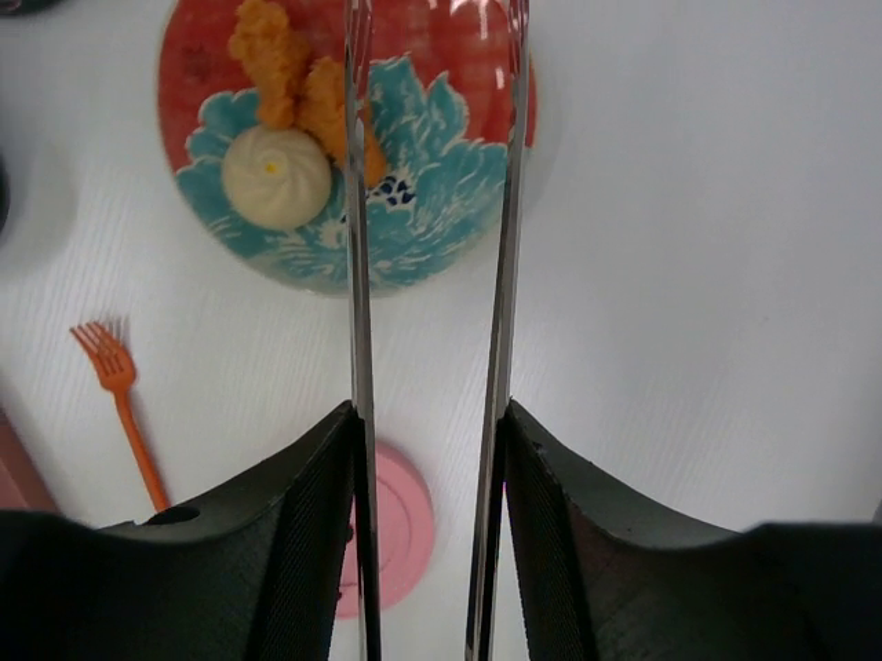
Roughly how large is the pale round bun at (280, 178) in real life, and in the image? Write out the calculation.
Real size ~ 5.8 cm
Edges: (223, 172), (331, 185)
Apparent size = sqrt((331 - 223)**2 + (185 - 172)**2) = 109 px
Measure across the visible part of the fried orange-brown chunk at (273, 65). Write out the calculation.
Real size ~ 4.0 cm
Edges: (230, 55), (305, 73)
Apparent size = sqrt((305 - 230)**2 + (73 - 55)**2) = 77 px
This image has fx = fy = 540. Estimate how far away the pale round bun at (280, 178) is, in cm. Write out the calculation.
Depth = focal length * real size / apparent size = 540 * 5.8 / 109 = 28.7 cm
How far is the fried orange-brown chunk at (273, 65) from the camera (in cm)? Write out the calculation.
Depth = focal length * real size / apparent size = 540 * 4.0 / 77 = 28.1 cm
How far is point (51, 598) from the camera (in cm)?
3.4
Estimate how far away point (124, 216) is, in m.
0.330
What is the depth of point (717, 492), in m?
0.383
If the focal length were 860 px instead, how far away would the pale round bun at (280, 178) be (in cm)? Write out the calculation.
Depth = focal length * real size / apparent size = 860 * 5.8 / 109 = 45.8 cm
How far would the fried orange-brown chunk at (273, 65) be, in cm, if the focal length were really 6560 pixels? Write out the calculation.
Depth = focal length * real size / apparent size = 6560 * 4.0 / 77 = 340.8 cm
